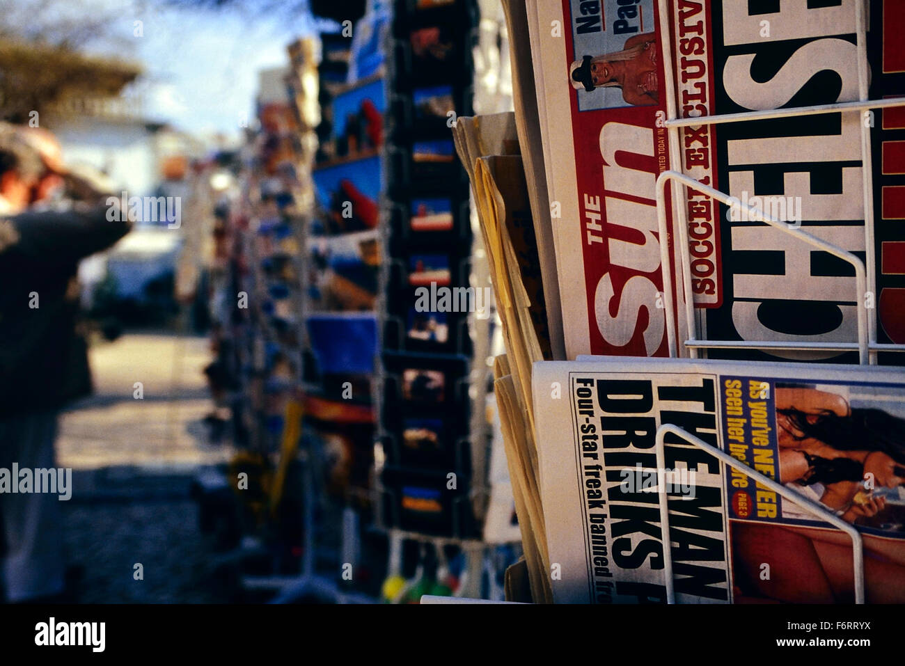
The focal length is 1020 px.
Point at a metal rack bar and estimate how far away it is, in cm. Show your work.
Location: (771, 223)
Edge pixels: (660, 232), (865, 320)
Apparent span = sqrt((865 - 660)**2 + (320 - 232)**2) = 223 px
True span ~ 13.7 cm
Distance from the camera = focal length * true span / apparent span = 1020 * 13.7 / 223 = 62.7 cm
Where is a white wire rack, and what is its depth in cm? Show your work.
Location: (759, 479)
Edge pixels: (658, 472), (862, 550)
Apparent span = sqrt((862 - 658)**2 + (550 - 472)**2) = 218 px
True span ~ 13.4 cm
Distance from the camera = focal length * true span / apparent span = 1020 * 13.4 / 218 = 62.7 cm
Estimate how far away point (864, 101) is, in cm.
60.3
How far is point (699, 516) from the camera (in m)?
0.651
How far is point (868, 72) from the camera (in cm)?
61.0
